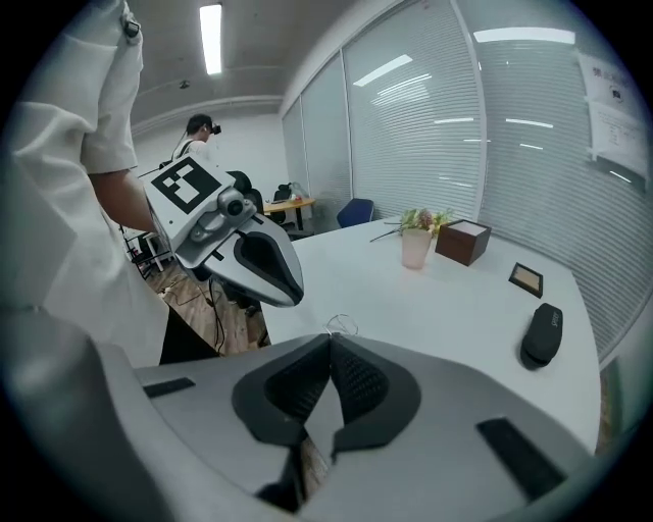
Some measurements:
distance camera to the brown box (cm) = 37.4
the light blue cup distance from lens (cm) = not found
